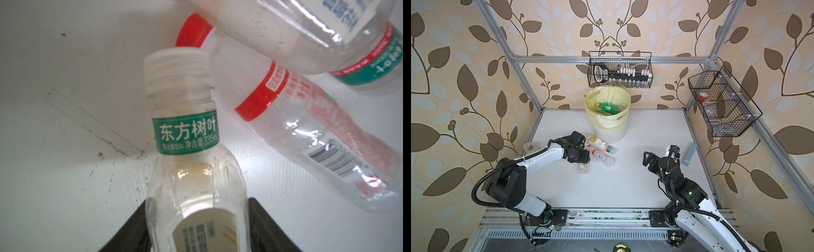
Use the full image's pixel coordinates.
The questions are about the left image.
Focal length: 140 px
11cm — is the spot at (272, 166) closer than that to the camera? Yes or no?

no

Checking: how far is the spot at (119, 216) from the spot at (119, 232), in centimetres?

approx. 9.6cm

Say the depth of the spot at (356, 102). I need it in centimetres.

approx. 15.0cm

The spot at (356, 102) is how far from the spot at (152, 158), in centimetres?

approx. 22.0cm

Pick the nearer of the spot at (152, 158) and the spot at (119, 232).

the spot at (119, 232)

